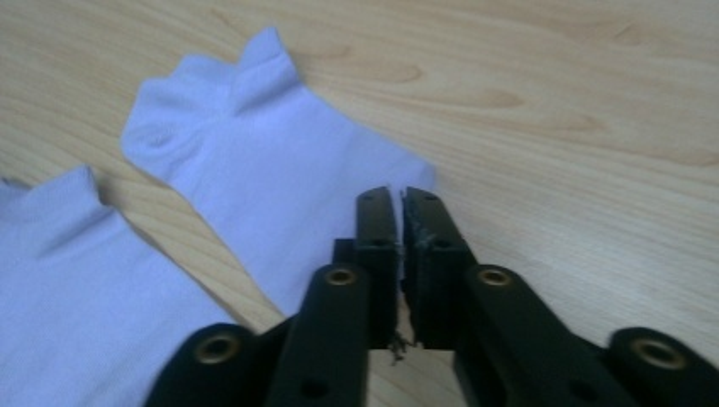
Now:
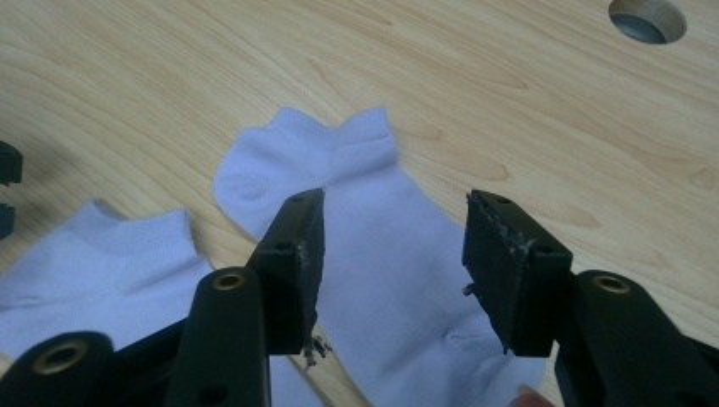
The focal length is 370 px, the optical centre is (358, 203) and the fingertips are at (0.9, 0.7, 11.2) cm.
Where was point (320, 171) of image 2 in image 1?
[222, 104]
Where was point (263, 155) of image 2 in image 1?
[167, 102]
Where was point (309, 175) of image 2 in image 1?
[212, 111]
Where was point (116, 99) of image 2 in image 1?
[24, 84]
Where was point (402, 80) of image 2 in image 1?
[305, 8]
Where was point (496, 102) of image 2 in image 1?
[403, 9]
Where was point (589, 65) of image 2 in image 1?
out of view
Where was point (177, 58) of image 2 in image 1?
[82, 35]
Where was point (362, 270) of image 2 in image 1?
[273, 190]
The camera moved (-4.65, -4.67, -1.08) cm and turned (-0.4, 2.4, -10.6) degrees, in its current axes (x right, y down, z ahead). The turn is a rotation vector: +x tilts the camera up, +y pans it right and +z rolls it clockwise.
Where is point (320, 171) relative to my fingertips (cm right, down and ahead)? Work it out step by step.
Same point in image 1: (222, 104)
Lens distortion: small
With the camera's turn undone = (222, 104) rotated by (0.4, -2.4, 10.6) degrees = (225, 74)
Disparity in y = 74 - 171 = -97 px
Pixels from centre = 74 - 203 = -129 px
Depth = (focal length * move down - pixels from centre * move ahead) / disparity = (370 * (-4.67) - (-129) * (-1.08)) / (-97) = (-1727.9 - 139.32) / (-97) = -1867.22 / (-97) = 19.2 cm
Right of the camera = (x - centre x) * depth / focal length = (320 - 358) * 19.2 / 370 = -2.0 cm
Down from the camera = (y - centre y) * depth / focal length = (171 - 203) * 19.2 / 370 = -1.7 cm
Offset = (right, down, depth) - fingertips = (-2.0, -1.7, 19.2) - (0.9, 0.7, 11.2) = (-2.9, -2.4, 8.0) cm
Between the fingers? no
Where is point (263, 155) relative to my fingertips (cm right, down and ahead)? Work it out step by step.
Same point in image 1: (167, 102)
Lens distortion: small
With the camera's turn undone = (167, 102) rotated by (0.4, -2.4, 10.6) degrees = (169, 61)
Disparity in x = 169 - 263 = -94 px
Pixels from centre = 169 - 358 = -189 px
Depth = (focal length * move right - pixels from centre * move ahead) / disparity = (370 * (-4.65) - (-189) * (-1.08)) / (-94) = (-1720.5 - 204.12) / (-94) = -1924.62 / (-94) = 20.5 cm
Right of the camera = (x - centre x) * depth / focal length = (263 - 358) * 20.5 / 370 = -5.3 cm
Down from the camera = (y - centre y) * depth / focal length = (155 - 203) * 20.5 / 370 = -2.7 cm
Offset = (right, down, depth) - fingertips = (-5.3, -2.7, 20.5) - (0.9, 0.7, 11.2) = (-6.2, -3.4, 9.3) cm
Between the fingers? no
